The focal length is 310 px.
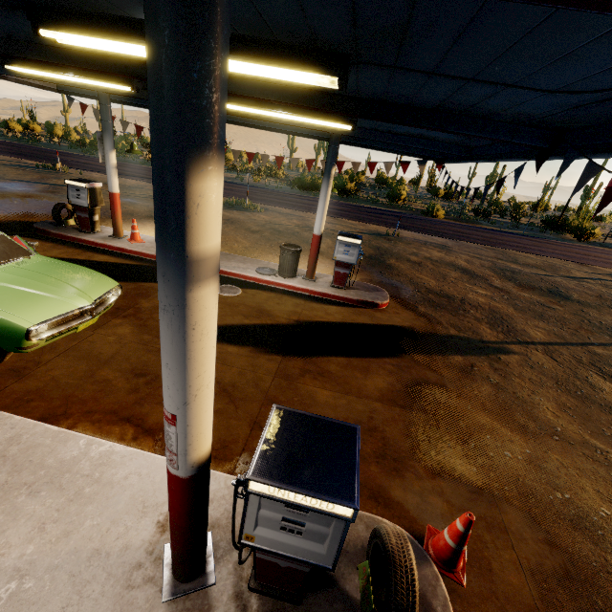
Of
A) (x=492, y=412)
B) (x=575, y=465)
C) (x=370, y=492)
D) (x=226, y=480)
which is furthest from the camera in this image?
(x=492, y=412)

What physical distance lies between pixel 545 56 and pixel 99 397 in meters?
5.92

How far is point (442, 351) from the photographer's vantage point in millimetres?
7133

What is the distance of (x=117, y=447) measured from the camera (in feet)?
11.4

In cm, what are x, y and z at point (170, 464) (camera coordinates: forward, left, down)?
(189, 84, 98)

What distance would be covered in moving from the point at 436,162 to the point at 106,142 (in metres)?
9.56

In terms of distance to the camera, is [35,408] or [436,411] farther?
[436,411]

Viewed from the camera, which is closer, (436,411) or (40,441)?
(40,441)

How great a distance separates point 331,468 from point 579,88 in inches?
134

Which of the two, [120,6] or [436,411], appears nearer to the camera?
[120,6]

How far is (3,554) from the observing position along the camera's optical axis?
2498mm

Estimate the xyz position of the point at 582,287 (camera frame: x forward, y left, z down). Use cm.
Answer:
(1308, -1183, -80)

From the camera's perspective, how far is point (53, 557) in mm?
2529

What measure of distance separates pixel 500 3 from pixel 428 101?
8.01ft

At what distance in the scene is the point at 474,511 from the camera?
3.72 m

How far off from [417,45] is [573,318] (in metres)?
11.5

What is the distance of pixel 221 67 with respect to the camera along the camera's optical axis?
3.55 feet

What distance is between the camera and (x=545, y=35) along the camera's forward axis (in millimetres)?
1717

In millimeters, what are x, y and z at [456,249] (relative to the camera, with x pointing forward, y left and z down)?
(16047, -7898, -2984)

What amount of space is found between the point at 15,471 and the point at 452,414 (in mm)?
5887

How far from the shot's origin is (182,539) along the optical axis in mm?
2227

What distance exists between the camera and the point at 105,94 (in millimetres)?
8070

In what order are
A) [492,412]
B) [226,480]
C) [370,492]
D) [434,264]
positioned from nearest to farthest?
[226,480] → [370,492] → [492,412] → [434,264]
